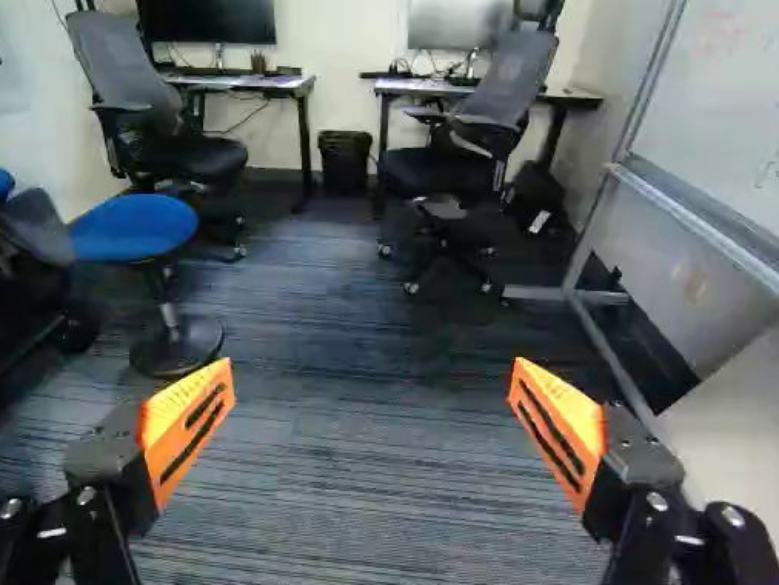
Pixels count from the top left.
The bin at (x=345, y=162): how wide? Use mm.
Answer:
The bin at (x=345, y=162): about 312 mm.
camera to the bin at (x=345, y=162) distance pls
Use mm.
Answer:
2528 mm from the camera.
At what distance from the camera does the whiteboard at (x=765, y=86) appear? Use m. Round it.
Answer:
I'd estimate 0.77 m.
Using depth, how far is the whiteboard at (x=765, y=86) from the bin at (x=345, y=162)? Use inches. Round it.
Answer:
The distance is about 82 in.
